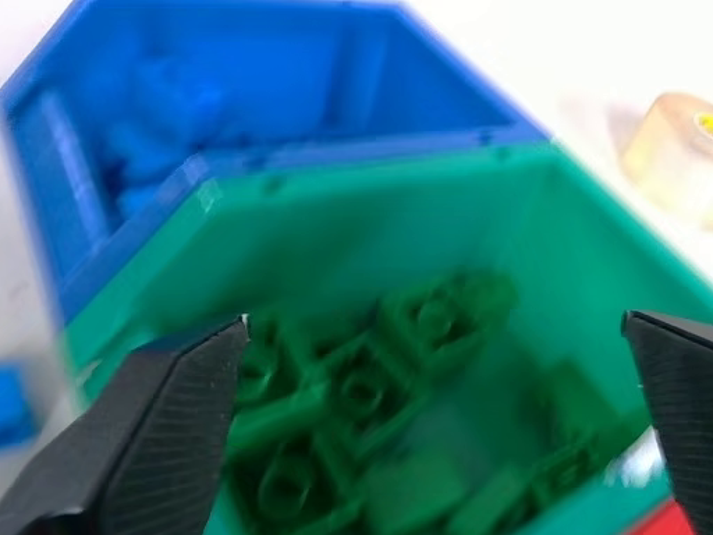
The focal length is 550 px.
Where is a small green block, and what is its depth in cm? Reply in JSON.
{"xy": [493, 506], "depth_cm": 17.3}
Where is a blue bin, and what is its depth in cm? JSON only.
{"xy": [156, 91], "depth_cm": 20.9}
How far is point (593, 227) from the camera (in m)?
0.215
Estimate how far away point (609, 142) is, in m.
0.446
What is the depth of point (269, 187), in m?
0.144
